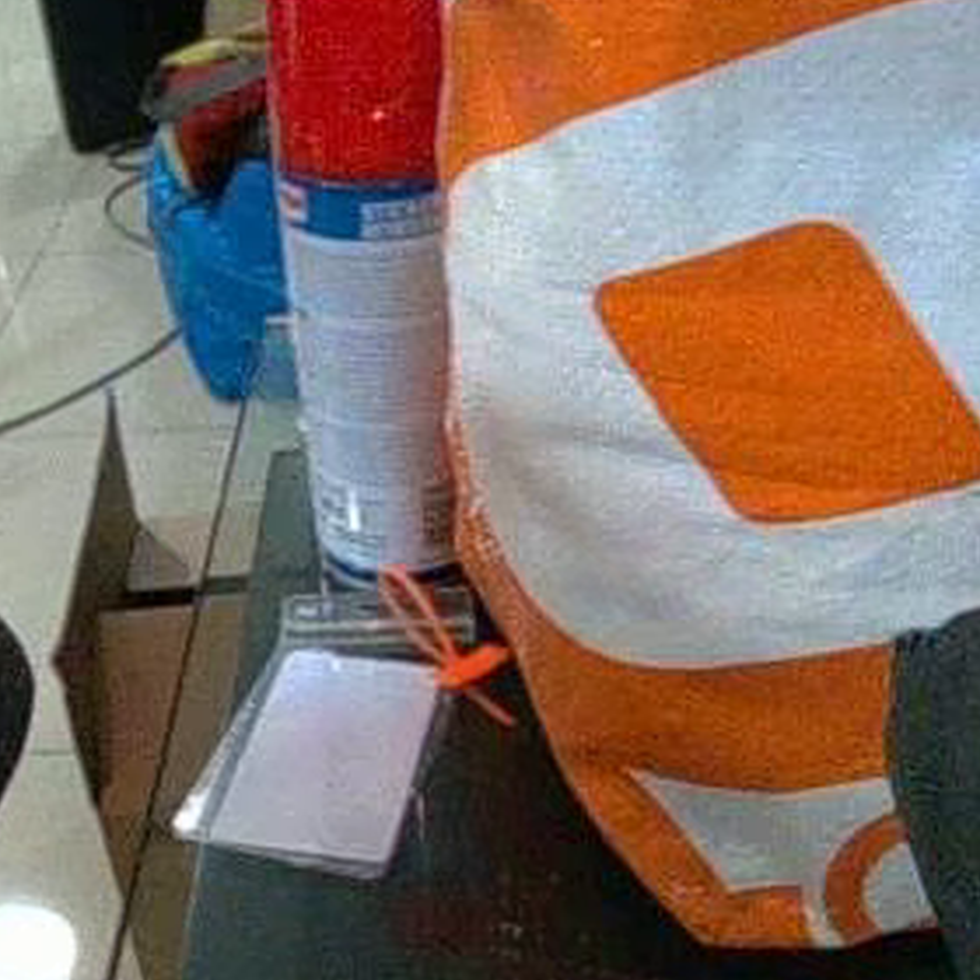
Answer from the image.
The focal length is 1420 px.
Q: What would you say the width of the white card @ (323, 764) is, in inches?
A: It measures about 2.0 in.
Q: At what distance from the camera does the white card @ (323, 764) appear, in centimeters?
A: The white card @ (323, 764) sits about 39.5 cm away.
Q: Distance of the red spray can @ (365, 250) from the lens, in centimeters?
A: The red spray can @ (365, 250) sits about 38.0 cm away.
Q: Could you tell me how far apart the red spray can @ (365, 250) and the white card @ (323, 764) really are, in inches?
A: About 5.6 in apart.
